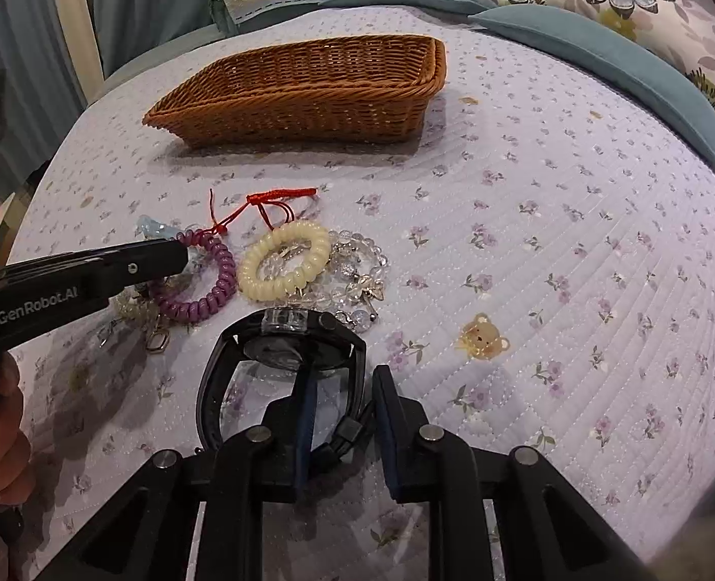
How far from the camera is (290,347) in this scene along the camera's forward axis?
0.11m

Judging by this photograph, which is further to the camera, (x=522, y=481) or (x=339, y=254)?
(x=339, y=254)

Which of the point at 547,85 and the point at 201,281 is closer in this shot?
the point at 201,281

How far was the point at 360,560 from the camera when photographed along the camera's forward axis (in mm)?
84

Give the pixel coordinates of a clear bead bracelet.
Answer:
(361, 271)

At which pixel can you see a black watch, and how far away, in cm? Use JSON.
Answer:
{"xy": [280, 347], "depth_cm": 10.9}

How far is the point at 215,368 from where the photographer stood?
0.11m

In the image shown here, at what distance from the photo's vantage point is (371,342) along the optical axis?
13.8 cm

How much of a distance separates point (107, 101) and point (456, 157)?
0.93 m

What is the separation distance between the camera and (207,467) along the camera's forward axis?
2.51 inches

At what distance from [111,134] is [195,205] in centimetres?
36.8

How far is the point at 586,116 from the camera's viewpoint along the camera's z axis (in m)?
0.29

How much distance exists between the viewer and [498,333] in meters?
0.13

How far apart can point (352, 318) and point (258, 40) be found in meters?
0.84

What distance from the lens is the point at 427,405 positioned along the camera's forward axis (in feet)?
0.39

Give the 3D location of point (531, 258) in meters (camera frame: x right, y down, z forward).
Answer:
(0.099, -0.018, 0.157)

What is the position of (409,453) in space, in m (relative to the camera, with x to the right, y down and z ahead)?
(0.014, 0.042, 0.073)

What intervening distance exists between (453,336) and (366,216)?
9.1cm

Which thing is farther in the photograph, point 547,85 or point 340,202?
point 547,85
